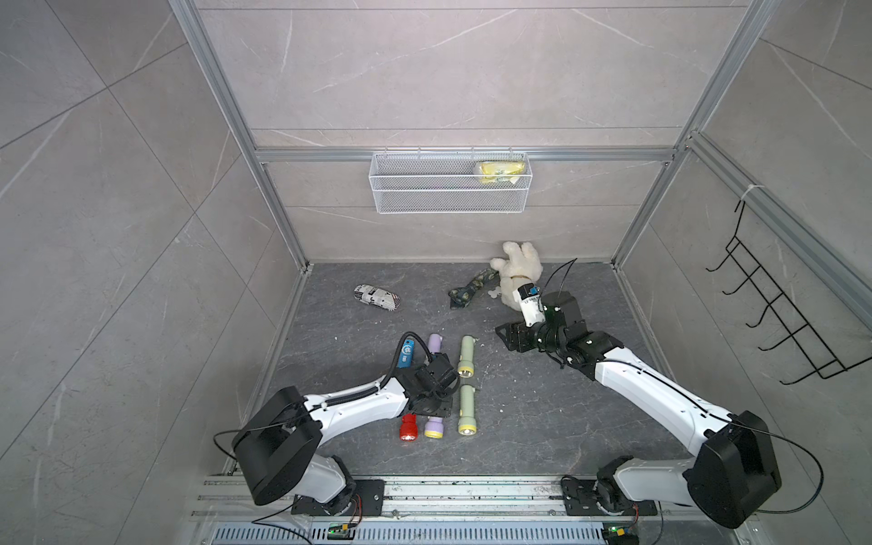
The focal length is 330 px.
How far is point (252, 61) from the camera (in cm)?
77.3
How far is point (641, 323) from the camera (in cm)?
111.4
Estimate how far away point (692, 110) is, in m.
0.86
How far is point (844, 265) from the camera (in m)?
0.56
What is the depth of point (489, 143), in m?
0.93
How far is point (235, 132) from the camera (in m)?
0.87
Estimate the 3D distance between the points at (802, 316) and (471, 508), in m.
0.77
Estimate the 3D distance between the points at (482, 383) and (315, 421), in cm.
56.4
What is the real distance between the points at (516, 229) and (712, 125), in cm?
57.5
